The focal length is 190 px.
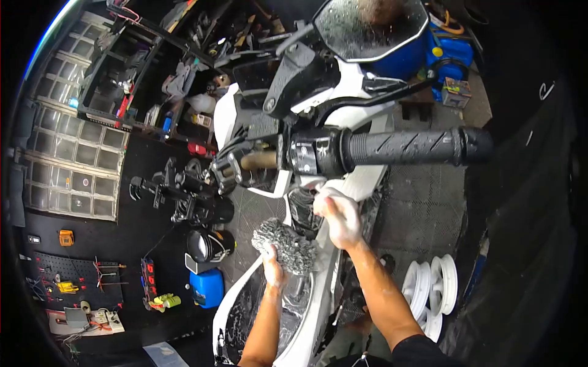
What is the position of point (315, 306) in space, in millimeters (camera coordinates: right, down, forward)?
(77, 470, 607)

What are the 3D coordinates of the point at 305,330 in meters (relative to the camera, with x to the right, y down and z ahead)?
(0.041, 0.559, 0.557)

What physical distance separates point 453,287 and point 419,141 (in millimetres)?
1027

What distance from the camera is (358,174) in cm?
57.2

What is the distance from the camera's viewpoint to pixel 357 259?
32.8cm

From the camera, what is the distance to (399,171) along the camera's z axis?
1.122 m

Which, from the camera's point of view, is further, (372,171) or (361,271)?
(372,171)

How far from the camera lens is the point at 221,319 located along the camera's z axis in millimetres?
670

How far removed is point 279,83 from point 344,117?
16.5 cm

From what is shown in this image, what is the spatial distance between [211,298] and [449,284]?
2.109 m

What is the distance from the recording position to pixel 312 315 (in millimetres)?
588

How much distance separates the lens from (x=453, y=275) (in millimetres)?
632

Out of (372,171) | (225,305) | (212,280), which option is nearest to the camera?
(372,171)

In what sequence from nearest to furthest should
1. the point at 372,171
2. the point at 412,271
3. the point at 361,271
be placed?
the point at 361,271 → the point at 372,171 → the point at 412,271

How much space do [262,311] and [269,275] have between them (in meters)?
0.109

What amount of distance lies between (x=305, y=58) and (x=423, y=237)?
1315mm

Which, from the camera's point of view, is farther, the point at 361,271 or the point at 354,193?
the point at 354,193

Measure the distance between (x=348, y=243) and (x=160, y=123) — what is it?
5.239 ft

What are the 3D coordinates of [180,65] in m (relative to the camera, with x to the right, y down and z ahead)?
(-0.934, -0.967, 1.102)

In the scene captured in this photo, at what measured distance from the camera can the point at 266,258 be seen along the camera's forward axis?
19.17 inches

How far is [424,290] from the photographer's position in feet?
2.275

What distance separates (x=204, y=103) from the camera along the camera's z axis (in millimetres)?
1470

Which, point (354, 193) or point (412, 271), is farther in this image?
point (412, 271)
